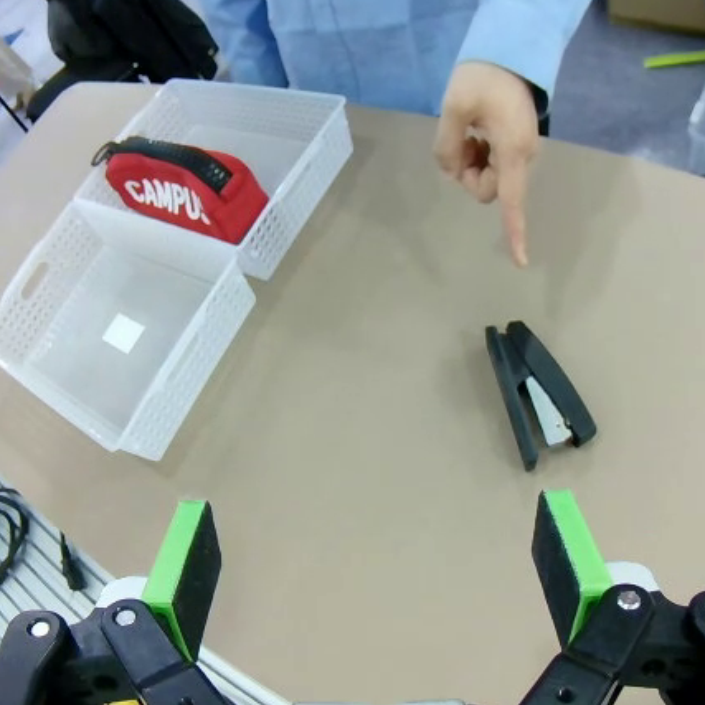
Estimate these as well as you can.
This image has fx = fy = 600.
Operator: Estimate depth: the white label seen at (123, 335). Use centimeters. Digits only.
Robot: 63.4
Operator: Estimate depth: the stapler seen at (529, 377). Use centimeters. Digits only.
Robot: 46.5
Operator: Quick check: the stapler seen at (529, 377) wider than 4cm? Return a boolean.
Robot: true
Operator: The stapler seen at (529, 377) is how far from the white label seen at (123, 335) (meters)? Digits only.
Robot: 0.436
